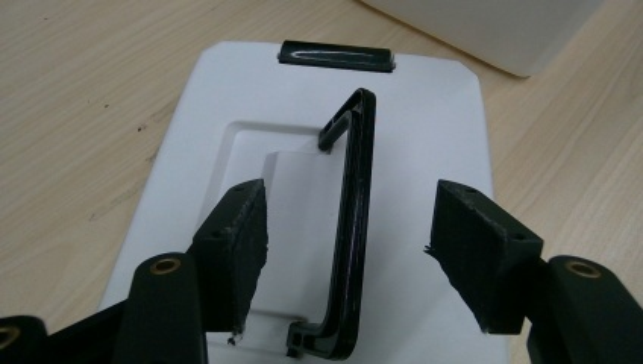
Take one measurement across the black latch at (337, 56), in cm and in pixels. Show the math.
True span ≈ 6.9 cm
Endpoints: (280, 51), (393, 61)
Span in the image = √((393 - 280)² + (61 - 51)²) = 113 px
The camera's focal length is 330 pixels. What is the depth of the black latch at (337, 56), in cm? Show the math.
Distance = focal length · true span / span in the image = 330 · 6.9 / 113 = 20.2 cm
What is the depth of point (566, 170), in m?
0.20
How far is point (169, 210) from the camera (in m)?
0.16
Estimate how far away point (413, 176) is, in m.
0.17
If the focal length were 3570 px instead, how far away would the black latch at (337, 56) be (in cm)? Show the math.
Distance = focal length · true span / span in the image = 3570 · 6.9 / 113 = 218.0 cm
